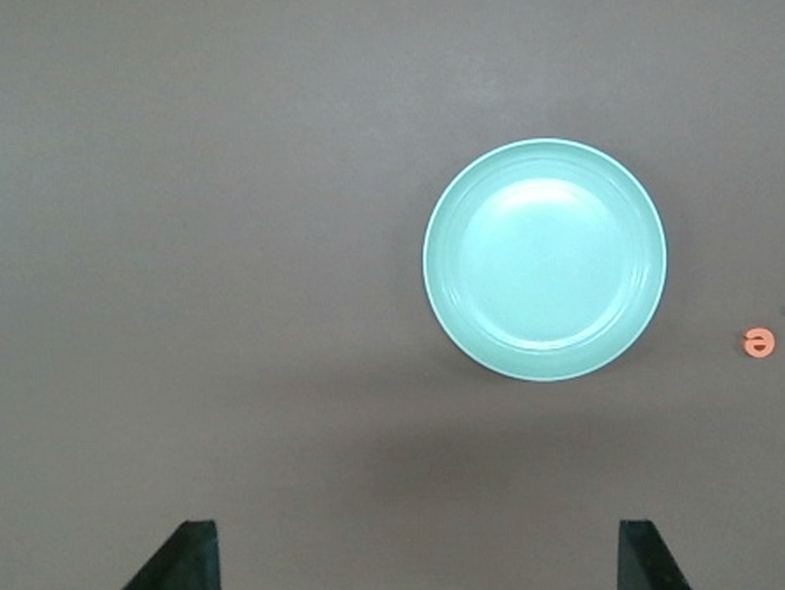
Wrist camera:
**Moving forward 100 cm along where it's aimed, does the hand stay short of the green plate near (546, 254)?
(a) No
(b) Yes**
(a)

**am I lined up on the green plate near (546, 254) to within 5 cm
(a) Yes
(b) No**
(b)

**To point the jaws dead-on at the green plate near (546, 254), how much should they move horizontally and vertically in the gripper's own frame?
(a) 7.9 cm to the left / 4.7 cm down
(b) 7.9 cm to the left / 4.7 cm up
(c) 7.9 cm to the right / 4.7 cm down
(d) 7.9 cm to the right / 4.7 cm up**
(d)

